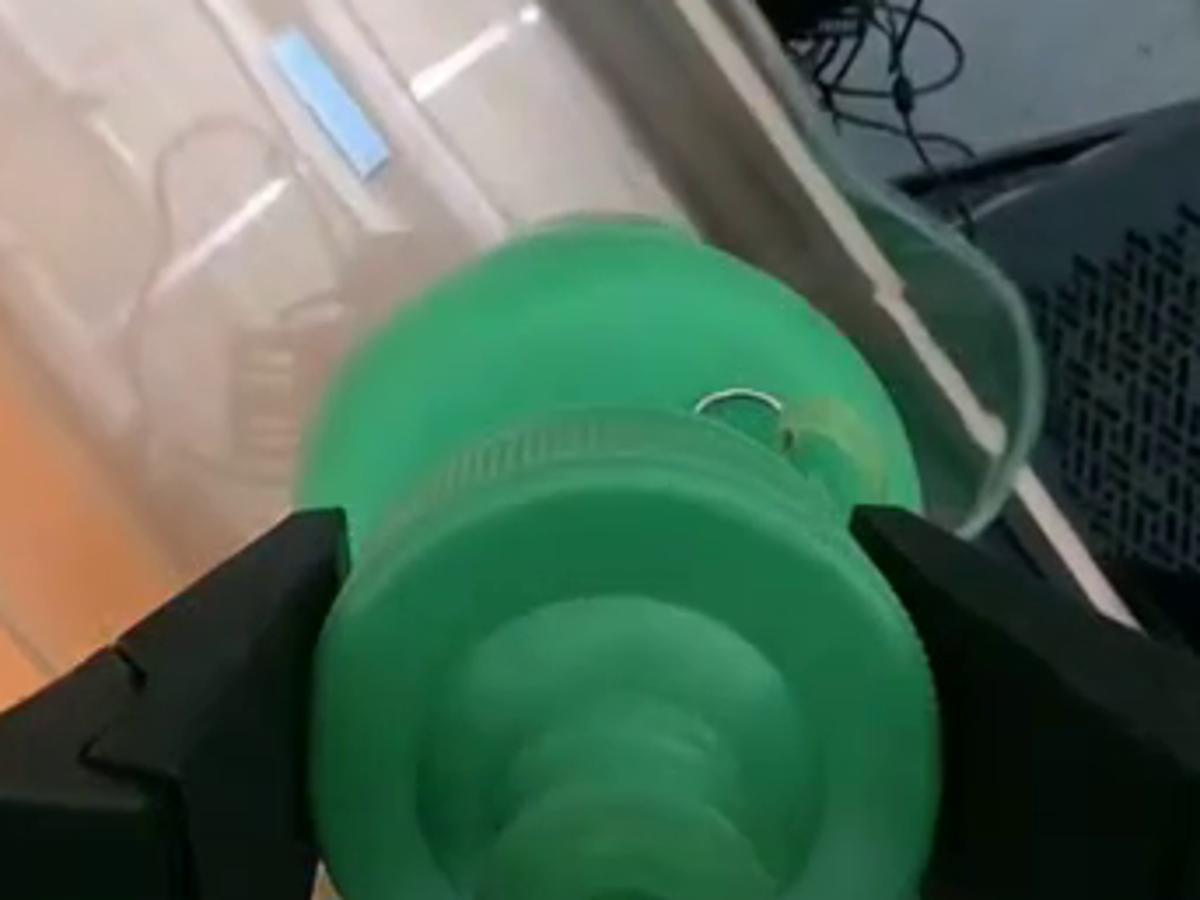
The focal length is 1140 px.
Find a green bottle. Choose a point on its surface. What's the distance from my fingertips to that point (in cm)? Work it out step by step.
Where the fingertips would meet: at (591, 547), depth ~ 10.9 cm
Green bottle: at (624, 775), depth ~ 7.1 cm
Ahead = object depth - fingertip depth = 7.1 - 10.9 = -3.8 cm
Right of the fingertips ~ -0.2 cm
Down from the fingertips ~ 0.8 cm
Distance = sqrt(ahead**2 + right**2 + down**2) = sqrt((-3.8)**2 + (-0.2)**2 + 0.8**2) = 3.9 cm
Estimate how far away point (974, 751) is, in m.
0.079
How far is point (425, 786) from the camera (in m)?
0.082
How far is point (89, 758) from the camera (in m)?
0.060
